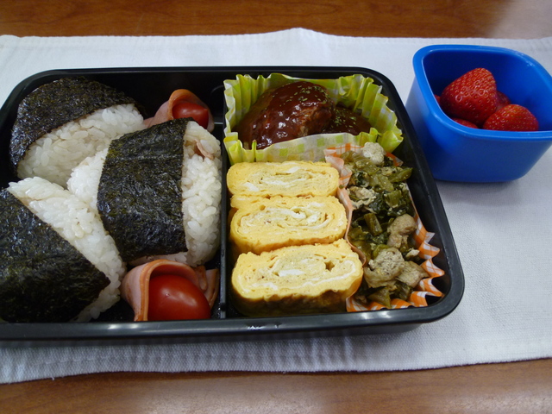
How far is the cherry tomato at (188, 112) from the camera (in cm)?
22.6
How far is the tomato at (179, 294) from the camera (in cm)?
16.9
